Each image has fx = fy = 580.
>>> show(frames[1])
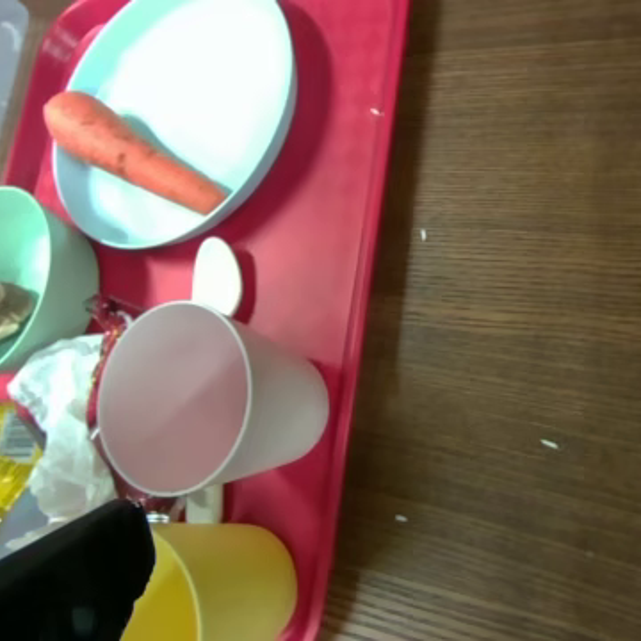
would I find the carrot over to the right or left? left
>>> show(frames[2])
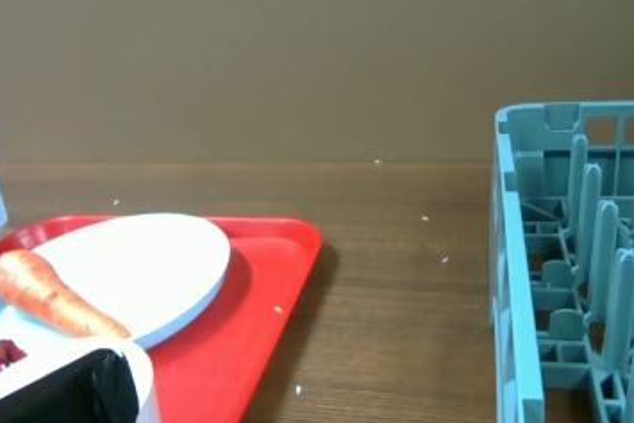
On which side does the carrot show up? left
